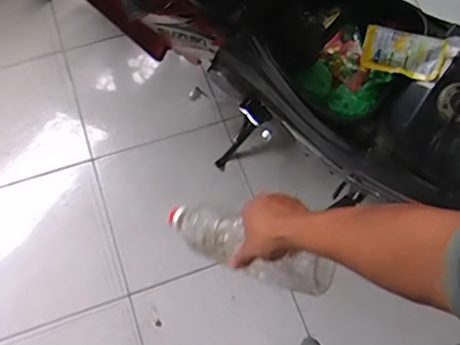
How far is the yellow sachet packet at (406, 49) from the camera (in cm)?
94.0
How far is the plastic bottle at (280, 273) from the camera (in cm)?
75.9
